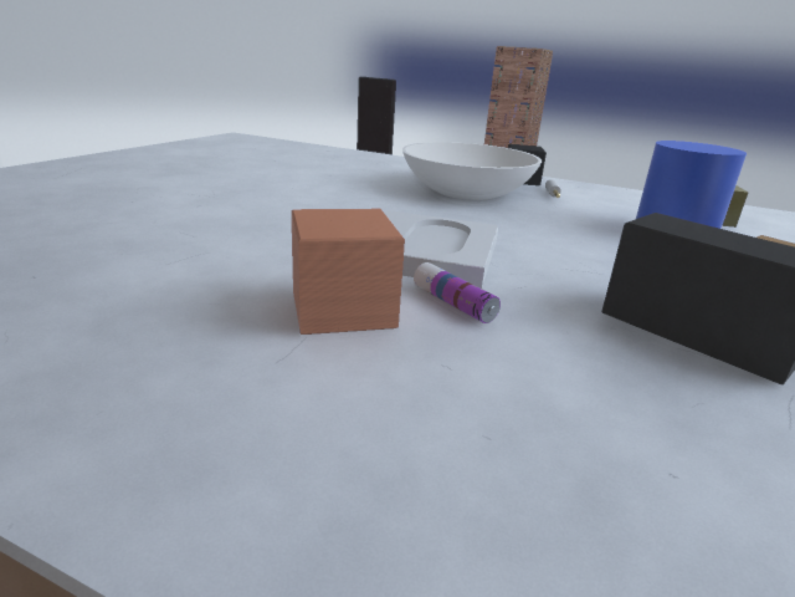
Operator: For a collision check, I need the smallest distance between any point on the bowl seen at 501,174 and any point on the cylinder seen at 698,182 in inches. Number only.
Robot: 3.5
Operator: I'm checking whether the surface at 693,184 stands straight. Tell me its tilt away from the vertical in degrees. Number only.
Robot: 0
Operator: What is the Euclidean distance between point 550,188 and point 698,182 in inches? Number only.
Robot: 5.9
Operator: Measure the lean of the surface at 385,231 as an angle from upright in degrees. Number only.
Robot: 89
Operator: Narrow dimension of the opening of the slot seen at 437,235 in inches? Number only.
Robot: 1.5
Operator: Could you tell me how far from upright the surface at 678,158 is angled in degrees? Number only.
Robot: 0
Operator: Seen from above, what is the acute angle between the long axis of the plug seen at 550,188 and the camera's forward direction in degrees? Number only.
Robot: 5
